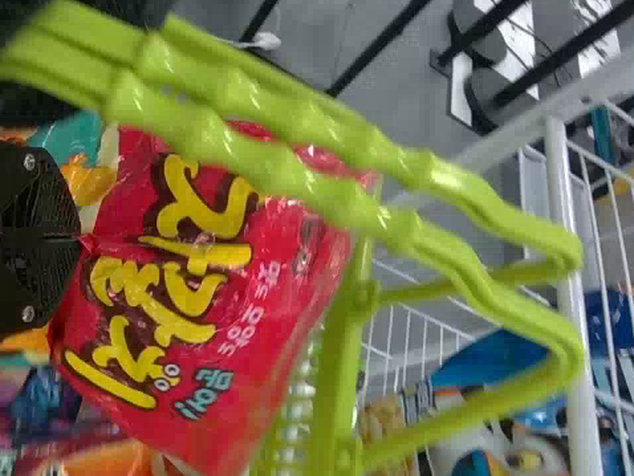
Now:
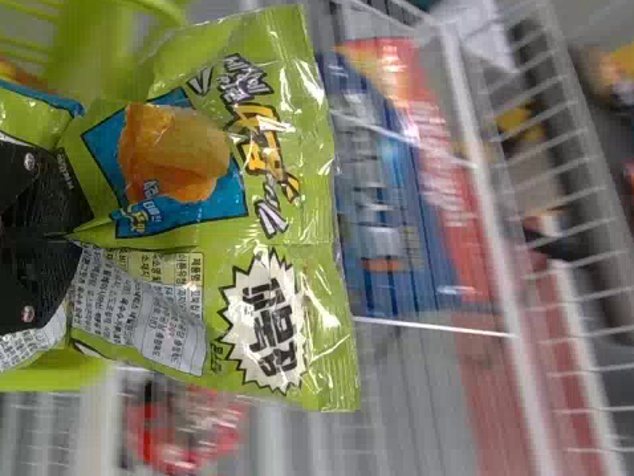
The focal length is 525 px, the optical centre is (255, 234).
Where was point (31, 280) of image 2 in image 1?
on the gripper
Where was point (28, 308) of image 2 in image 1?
on the gripper
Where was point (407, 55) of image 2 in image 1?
out of view
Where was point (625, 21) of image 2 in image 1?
out of view
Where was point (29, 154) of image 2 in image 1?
on the gripper
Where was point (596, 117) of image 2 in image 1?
out of view
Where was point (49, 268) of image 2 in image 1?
on the gripper
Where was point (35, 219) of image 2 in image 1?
on the gripper
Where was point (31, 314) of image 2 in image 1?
on the gripper
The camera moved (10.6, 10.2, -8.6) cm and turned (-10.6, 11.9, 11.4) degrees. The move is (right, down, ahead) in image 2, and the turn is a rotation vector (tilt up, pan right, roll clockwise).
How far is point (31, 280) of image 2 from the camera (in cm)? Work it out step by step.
Match in image 1: it moves with the camera, so can't triangulate
Estimated depth ≈ 14.9 cm
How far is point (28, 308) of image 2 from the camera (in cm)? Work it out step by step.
Match in image 1: it moves with the camera, so can't triangulate
Estimated depth ≈ 14.7 cm
